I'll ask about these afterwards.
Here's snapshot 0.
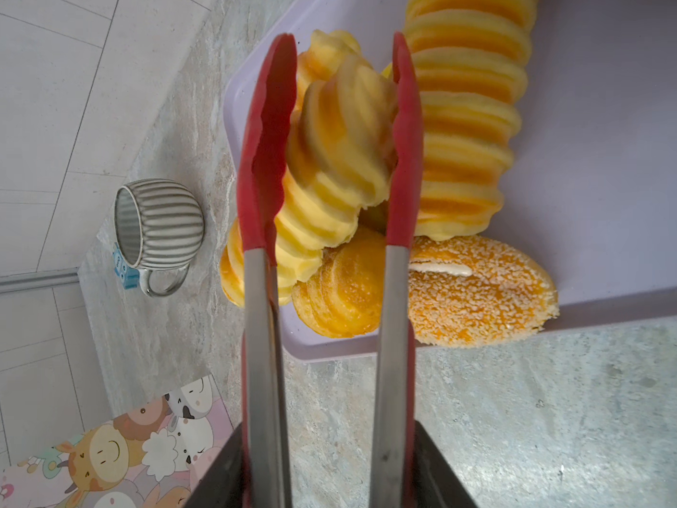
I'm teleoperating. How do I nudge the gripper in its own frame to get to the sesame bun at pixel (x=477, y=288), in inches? 3.0 right; 0.0 up; 2.9 forward
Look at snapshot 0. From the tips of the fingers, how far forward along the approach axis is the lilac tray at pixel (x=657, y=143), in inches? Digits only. 3.6
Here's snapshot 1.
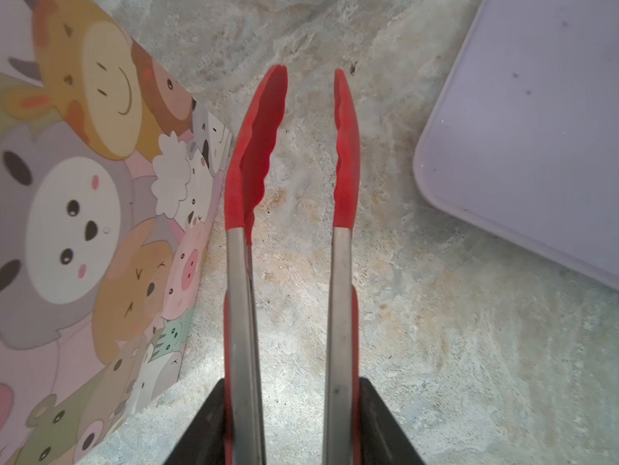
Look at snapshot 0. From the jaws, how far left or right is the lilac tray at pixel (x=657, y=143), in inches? 6.1 right
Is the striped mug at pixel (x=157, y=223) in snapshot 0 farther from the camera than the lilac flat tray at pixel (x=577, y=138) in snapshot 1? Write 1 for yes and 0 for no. 1
